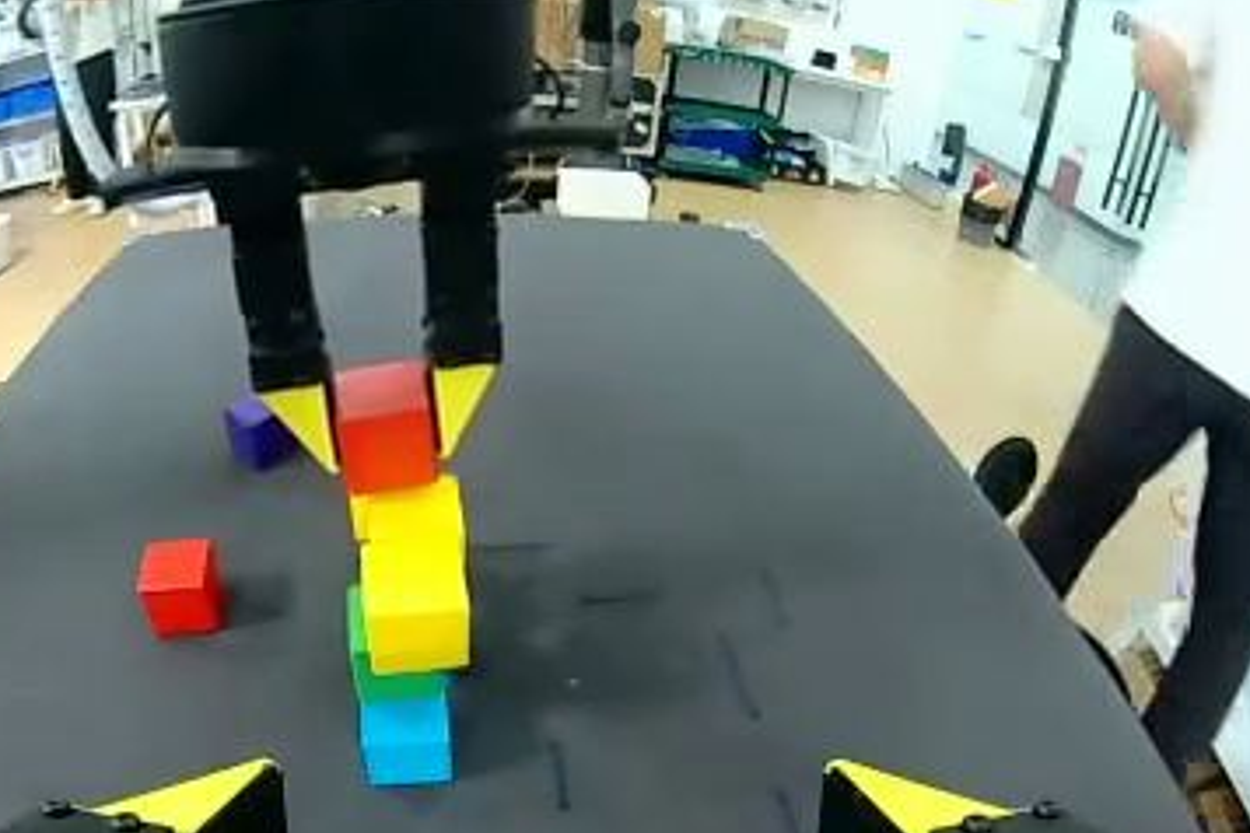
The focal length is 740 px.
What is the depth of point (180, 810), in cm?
7.8
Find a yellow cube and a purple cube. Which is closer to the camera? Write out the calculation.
Yellow cube: at (411, 582), depth ≈ 21.3 cm
Purple cube: at (264, 442), depth ≈ 37.5 cm
Compare the depths: 21.3 < 37.5
Closer: yellow cube
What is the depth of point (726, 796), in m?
0.262
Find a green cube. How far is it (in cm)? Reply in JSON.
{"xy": [372, 687], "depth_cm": 23.8}
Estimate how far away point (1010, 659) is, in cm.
32.3
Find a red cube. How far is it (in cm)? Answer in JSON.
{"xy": [180, 582], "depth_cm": 27.5}
